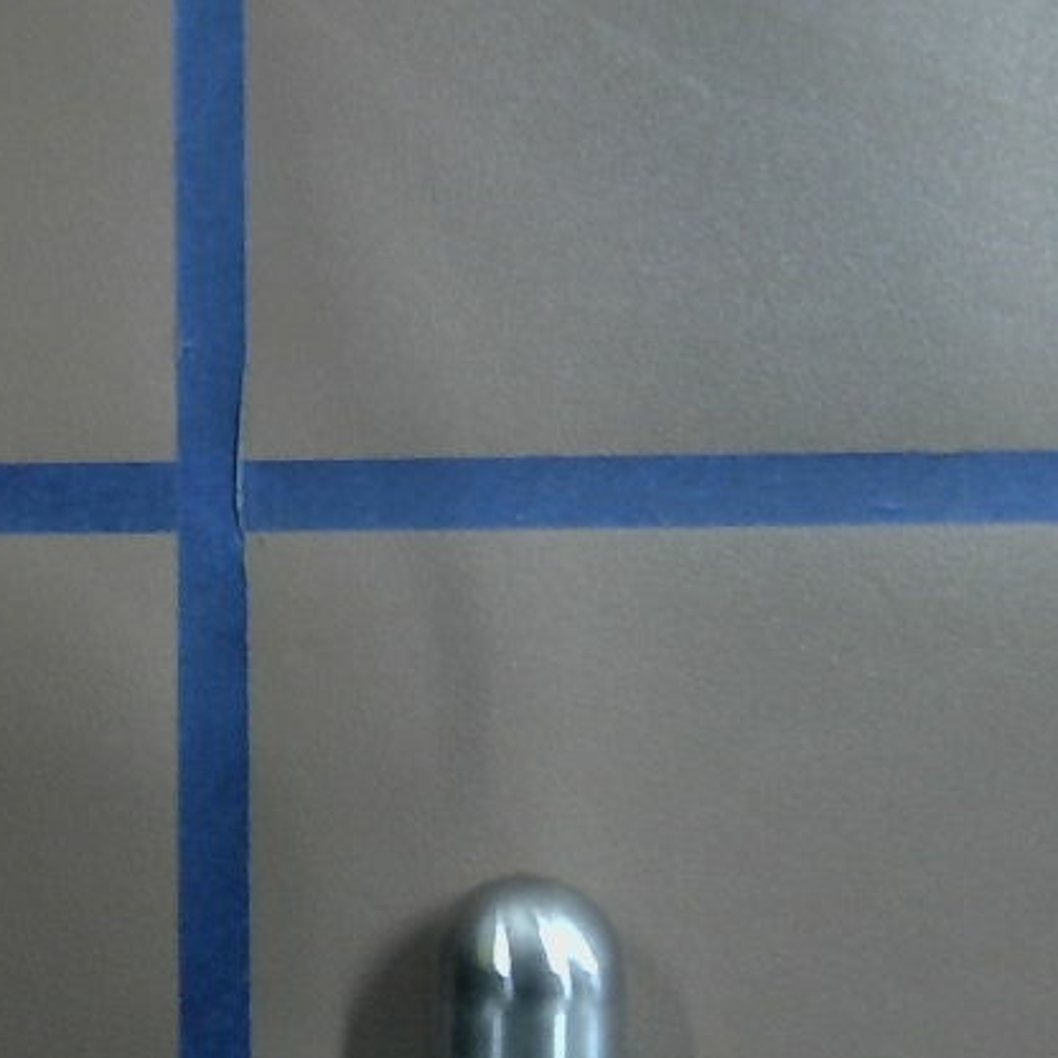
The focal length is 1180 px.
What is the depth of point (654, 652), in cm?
16.0
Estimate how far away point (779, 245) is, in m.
0.161
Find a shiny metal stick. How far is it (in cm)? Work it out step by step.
Position in the image: (530, 962)
Edges: (453, 1026), (618, 1028)
Apparent size = √((618 − 453)² + (1028 − 1026)²) = 165 px
Actual size ≈ 2.2 cm
Depth = focal length × actual size / apparent size = 1180 × 2.2 / 165 = 15.7 cm
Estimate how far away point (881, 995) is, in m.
0.158
